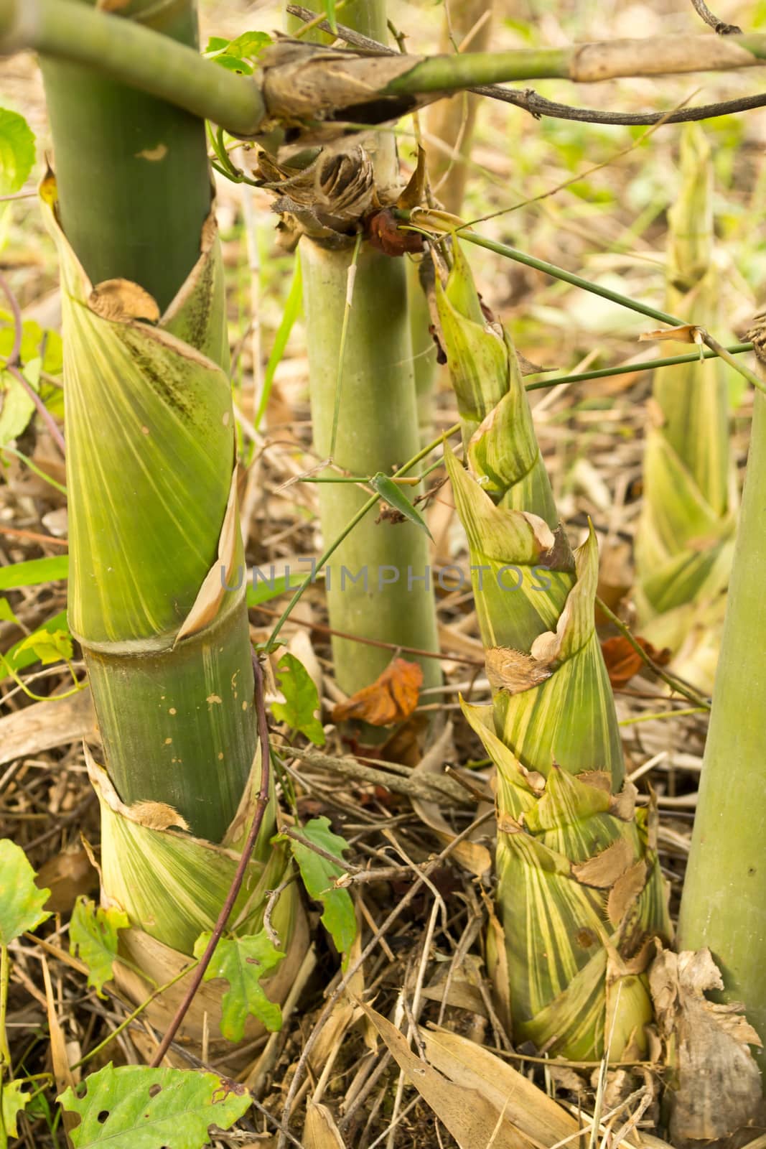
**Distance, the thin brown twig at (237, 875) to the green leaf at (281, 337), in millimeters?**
397 millimeters

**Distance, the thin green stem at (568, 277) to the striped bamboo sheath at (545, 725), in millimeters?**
226 millimeters

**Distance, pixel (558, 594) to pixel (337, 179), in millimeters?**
236 millimeters

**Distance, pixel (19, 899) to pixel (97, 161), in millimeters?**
402 millimeters

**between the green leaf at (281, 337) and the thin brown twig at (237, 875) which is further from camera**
the green leaf

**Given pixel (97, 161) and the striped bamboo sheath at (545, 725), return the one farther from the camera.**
the striped bamboo sheath at (545, 725)

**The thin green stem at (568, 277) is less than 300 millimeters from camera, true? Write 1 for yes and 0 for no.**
0

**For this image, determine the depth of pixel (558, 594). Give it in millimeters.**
744 millimeters

